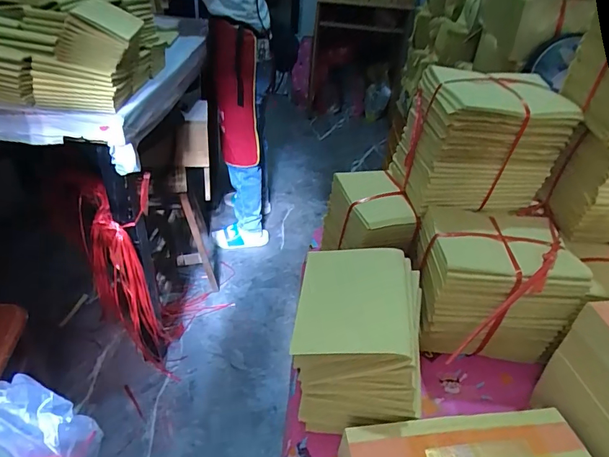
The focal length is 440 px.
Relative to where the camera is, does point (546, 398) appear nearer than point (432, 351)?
Yes

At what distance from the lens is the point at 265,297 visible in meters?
1.687

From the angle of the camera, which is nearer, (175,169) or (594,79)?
(594,79)

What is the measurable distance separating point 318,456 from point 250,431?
2.836ft

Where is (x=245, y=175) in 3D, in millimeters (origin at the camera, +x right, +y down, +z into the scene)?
(-225, -203, 1671)

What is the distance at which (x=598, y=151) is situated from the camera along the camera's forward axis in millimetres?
518

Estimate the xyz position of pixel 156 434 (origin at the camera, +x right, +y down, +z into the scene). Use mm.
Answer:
(-415, 579, 1222)

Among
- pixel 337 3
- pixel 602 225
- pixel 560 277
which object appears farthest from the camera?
pixel 337 3

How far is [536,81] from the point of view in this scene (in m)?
0.558

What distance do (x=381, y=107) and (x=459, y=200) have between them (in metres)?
2.218

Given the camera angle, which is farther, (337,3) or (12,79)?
(337,3)

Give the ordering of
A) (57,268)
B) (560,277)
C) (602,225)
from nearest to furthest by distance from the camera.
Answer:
(560,277) < (602,225) < (57,268)

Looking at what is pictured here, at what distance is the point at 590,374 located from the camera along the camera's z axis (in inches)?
17.29

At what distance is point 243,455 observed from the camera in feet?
3.885

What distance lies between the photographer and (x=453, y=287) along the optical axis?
49.2 cm

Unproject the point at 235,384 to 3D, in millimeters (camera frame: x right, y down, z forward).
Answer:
(-215, 485, 1354)

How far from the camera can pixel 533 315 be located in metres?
0.514

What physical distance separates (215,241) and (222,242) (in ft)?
0.136

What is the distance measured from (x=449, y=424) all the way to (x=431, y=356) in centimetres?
14.1

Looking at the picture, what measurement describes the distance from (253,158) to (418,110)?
3.937 feet

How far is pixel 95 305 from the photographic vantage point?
5.321 feet

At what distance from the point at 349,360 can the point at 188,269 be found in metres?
1.349

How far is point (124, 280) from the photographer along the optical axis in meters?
1.146
